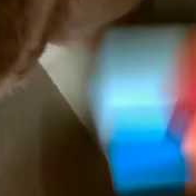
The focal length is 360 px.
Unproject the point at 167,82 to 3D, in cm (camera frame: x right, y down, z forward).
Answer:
(2.2, -0.5, 11.6)

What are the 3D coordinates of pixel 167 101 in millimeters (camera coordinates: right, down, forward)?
(23, 1, 116)

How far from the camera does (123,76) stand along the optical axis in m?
0.120

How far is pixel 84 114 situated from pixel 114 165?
60 millimetres

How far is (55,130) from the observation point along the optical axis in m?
0.170

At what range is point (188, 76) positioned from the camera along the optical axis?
0.114 m

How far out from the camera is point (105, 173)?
18.6cm

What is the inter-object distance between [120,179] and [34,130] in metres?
0.046

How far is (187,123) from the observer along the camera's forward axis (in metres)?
0.116

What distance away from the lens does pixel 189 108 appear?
0.377 ft

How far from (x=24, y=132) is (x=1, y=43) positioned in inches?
3.28

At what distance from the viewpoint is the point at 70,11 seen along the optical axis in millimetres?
96

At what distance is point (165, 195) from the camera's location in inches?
6.26

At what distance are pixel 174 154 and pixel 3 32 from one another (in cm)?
7.2

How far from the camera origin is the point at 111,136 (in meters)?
0.125

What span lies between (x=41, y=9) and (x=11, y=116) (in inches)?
3.21

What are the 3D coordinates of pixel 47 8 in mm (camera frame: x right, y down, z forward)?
(-10, -18, 79)
